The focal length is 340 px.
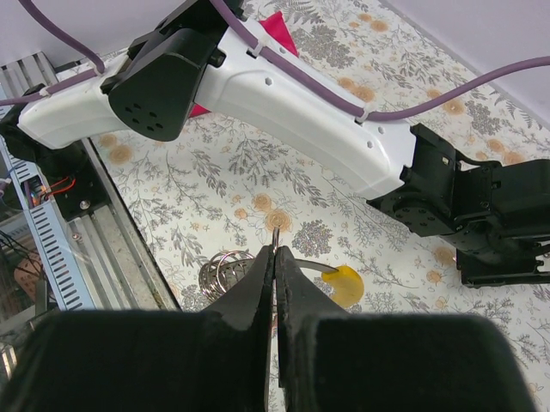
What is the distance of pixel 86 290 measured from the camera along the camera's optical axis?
1.499 ft

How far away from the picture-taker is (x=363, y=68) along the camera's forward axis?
67.3 cm

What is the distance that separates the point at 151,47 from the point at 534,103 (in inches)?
27.43

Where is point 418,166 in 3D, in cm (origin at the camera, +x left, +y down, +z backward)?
(-12.0, -3.7, -28.5)

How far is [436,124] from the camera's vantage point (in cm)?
60.9

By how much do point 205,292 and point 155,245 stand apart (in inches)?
4.20

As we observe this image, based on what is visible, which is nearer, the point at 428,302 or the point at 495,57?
the point at 428,302

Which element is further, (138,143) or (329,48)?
(329,48)

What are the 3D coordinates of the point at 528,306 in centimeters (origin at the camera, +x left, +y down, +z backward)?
(-34.6, 13.5, -46.0)

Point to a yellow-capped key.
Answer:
(343,286)

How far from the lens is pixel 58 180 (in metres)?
0.515

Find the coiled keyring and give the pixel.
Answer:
[223,270]

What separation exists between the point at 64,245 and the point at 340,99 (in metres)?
0.447

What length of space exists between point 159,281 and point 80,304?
0.107m

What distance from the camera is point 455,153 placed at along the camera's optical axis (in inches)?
12.46

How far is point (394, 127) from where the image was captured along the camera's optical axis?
0.283 m

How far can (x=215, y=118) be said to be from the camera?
602mm

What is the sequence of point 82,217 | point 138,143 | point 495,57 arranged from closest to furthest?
point 82,217
point 138,143
point 495,57

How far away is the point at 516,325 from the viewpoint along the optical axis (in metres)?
0.448
